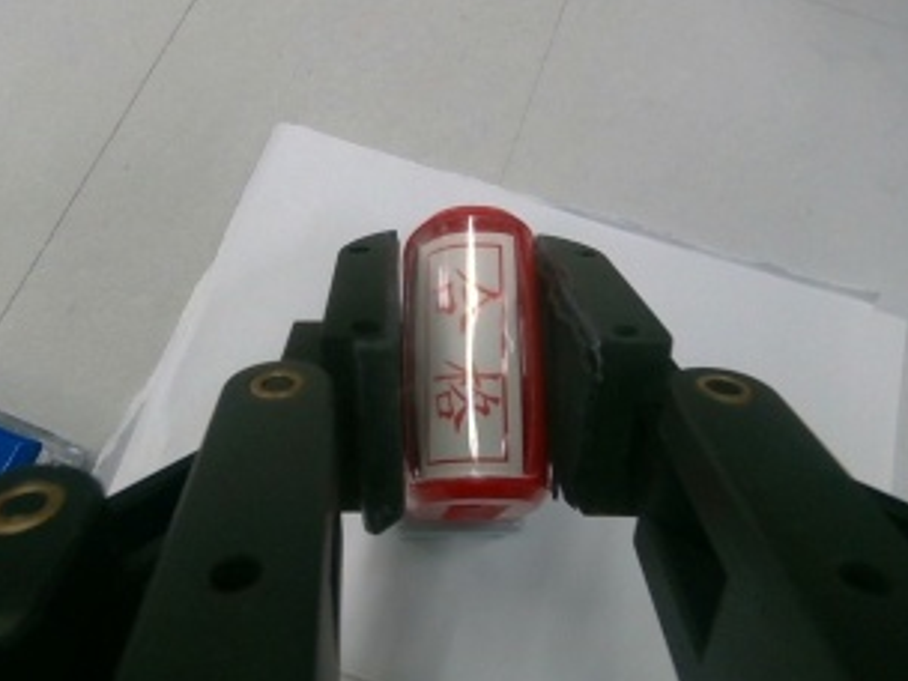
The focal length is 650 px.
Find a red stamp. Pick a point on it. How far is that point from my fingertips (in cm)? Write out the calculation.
Where the fingertips would meet: pixel (449, 324), depth ≈ 10.8 cm
Red stamp: pixel (473, 365), depth ≈ 9.9 cm
Ahead = object depth - fingertip depth = 9.9 - 10.8 = -0.9 cm
Right of the fingertips ≈ 0.3 cm
Down from the fingertips ≈ 0.7 cm
Total distance = √(ahead² + right² + down²) = √((-0.9)² + 0.3² + 0.7²) = 1.2 cm
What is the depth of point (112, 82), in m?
0.16
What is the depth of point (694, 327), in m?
0.15
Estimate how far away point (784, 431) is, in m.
0.07
